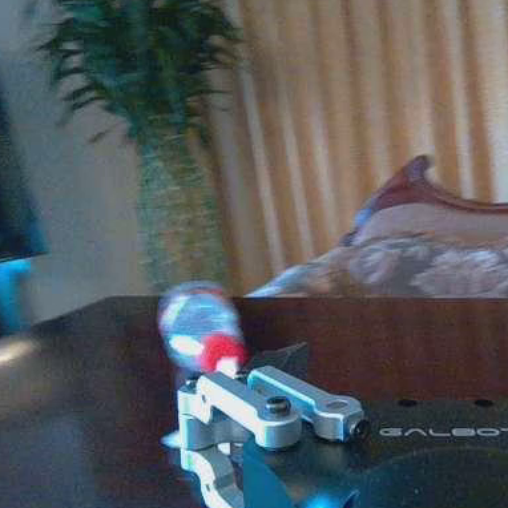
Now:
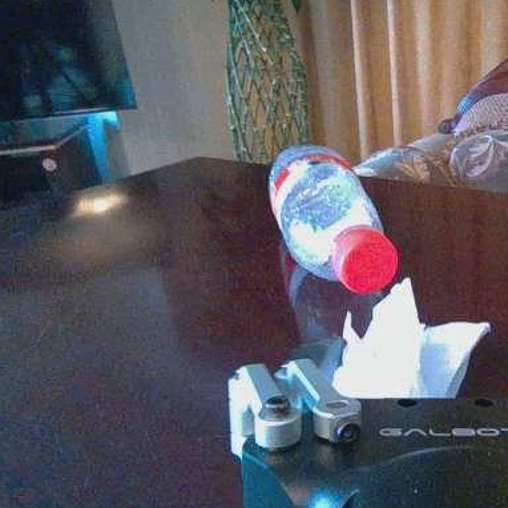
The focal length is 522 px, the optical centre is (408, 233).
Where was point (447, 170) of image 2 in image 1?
[346, 280]
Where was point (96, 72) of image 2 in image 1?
[1, 221]
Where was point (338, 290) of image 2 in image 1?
hidden
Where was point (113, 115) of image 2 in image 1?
[21, 262]
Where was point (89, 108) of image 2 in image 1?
out of view
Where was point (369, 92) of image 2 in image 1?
[278, 216]
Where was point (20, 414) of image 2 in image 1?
out of view
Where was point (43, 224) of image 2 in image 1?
out of view
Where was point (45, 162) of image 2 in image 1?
out of view
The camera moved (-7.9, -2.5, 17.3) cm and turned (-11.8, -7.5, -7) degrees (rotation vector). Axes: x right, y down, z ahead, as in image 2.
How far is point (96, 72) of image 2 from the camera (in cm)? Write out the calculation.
Same point in image 1: (1, 221)
Lens distortion: too large to triangulate
Depth by eye: about 197.8 cm
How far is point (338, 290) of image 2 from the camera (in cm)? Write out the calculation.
Same point in image 1: hidden, so can't triangulate
Depth by eye: about 31.1 cm
